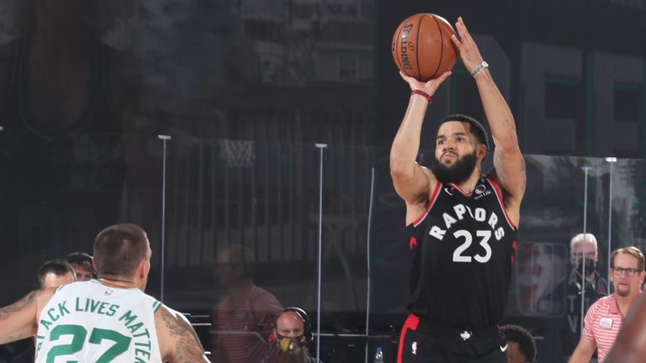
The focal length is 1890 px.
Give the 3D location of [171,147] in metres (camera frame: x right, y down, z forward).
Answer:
(-1.11, -0.25, 13.78)

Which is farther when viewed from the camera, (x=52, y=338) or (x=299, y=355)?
(x=299, y=355)

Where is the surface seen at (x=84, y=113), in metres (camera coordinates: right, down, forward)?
(-1.75, -0.50, 13.84)

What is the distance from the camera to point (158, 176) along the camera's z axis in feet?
45.0

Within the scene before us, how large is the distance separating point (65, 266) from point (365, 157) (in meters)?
3.86

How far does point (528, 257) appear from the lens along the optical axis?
14.6 meters

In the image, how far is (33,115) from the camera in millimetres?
13602

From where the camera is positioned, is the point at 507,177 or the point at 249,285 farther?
the point at 249,285

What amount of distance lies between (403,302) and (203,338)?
66.9 inches

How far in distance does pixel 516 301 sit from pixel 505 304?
20.4 ft

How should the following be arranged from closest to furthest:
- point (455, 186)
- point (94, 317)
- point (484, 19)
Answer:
point (94, 317)
point (455, 186)
point (484, 19)

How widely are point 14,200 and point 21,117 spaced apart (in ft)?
2.16

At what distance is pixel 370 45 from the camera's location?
49.4 ft

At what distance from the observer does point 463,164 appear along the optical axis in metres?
8.33

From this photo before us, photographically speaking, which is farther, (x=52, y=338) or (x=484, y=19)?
(x=484, y=19)

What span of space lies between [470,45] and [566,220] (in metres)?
6.45

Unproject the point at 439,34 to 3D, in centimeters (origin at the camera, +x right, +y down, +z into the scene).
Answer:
(54, -68, 869)

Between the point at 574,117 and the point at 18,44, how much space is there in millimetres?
4879

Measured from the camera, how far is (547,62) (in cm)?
1593

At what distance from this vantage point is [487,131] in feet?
50.9

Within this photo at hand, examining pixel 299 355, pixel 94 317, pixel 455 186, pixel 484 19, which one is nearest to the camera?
pixel 94 317

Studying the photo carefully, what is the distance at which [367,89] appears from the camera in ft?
49.2

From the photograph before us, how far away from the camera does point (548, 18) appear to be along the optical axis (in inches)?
631
